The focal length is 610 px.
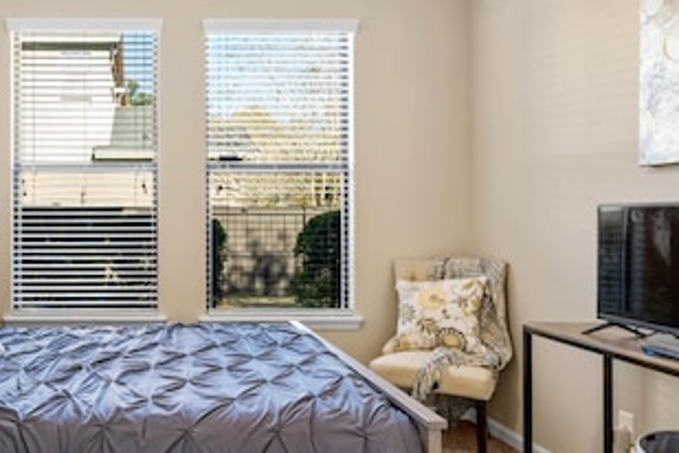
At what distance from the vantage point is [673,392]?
2.64 metres

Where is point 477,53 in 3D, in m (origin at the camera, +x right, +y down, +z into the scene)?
(0.83, -1.08, 3.99)

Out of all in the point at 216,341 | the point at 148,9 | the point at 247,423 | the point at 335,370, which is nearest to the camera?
the point at 247,423

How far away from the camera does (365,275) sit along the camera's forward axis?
3960mm

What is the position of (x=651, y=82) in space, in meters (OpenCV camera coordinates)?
(1.23, -0.58, 2.68)

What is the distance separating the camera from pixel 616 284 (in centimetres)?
257

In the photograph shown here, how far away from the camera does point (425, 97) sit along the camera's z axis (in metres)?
4.03

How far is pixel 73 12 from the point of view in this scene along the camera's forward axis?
11.6ft

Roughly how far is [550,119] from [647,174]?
707 mm

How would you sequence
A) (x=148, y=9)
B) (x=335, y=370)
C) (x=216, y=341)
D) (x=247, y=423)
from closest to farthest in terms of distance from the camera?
1. (x=247, y=423)
2. (x=335, y=370)
3. (x=216, y=341)
4. (x=148, y=9)

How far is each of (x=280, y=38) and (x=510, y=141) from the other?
154 centimetres

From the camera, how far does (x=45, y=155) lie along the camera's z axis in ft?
11.9

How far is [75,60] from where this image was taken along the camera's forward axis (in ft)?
11.9

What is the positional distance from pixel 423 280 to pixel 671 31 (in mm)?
1862

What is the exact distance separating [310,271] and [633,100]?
6.64ft

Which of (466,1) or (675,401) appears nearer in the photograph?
(675,401)

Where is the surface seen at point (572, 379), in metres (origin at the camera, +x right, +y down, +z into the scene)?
(1.10, 0.75, 3.19)

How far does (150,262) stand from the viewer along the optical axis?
12.2 feet

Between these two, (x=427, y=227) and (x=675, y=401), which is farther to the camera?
(x=427, y=227)

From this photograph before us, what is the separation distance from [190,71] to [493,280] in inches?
87.1

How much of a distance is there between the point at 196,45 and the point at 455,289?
2.15 metres

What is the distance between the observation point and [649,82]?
8.84 ft

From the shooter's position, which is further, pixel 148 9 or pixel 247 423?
pixel 148 9
